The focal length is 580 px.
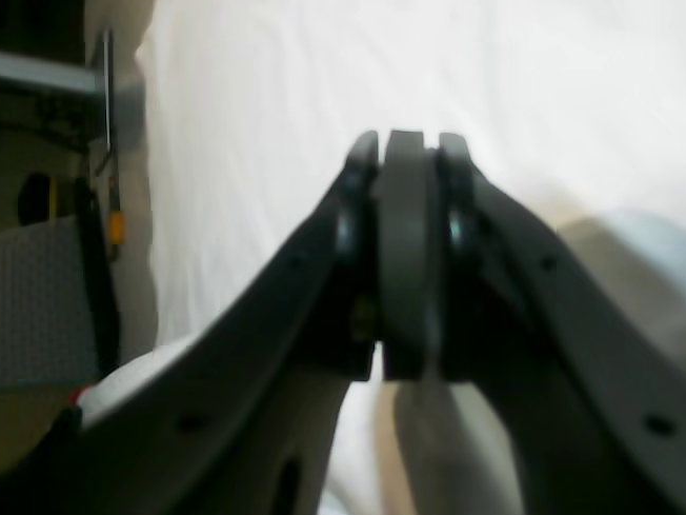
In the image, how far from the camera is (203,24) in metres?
0.483

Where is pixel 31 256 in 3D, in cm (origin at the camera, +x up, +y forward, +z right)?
(0.8, 157.4, -77.2)

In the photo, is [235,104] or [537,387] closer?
[537,387]

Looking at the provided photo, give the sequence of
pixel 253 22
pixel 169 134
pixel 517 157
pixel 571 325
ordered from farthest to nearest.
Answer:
pixel 169 134 → pixel 253 22 → pixel 517 157 → pixel 571 325

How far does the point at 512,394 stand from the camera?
3.13 inches

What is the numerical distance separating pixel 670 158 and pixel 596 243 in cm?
2.9

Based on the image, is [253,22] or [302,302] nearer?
[302,302]

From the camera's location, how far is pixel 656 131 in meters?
0.129

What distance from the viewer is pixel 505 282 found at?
0.256ft

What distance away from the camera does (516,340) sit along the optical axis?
7.6 centimetres

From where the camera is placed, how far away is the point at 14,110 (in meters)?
1.134

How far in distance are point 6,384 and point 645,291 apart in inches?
63.06

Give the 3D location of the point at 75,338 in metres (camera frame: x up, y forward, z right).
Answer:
(-0.190, 1.504, -0.632)

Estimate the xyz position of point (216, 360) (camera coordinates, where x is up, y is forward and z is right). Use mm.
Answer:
(-12, 69, -14)

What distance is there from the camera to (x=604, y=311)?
6.8 cm

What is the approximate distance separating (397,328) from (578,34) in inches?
4.28

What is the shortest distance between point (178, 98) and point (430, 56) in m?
0.402

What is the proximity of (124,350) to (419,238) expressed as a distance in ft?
2.804

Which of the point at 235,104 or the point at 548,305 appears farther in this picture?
the point at 235,104

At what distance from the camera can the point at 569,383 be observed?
0.062 meters

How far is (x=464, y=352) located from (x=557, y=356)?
1.09 inches

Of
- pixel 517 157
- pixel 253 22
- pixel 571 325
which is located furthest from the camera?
pixel 253 22

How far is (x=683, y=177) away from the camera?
0.123 metres
